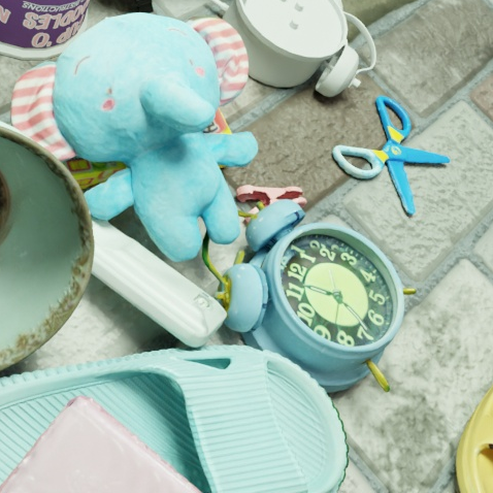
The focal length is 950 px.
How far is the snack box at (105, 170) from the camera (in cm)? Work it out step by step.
Edge pixels: (73, 176), (224, 116)
Actual size ≈ 12.5 cm
Apparent size = √((224 - 73)² + (176 - 116)²) = 162 px
Distance = focal length × actual size / apparent size = 950 × 12.5 / 162 = 73.3 cm
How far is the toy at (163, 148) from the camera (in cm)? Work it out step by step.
Edge pixels: (175, 18), (175, 262)
Actual size ≈ 16.8 cm
Apparent size = 262 - 18 = 244 px
Distance = focal length × actual size / apparent size = 950 × 16.8 / 244 = 65.4 cm
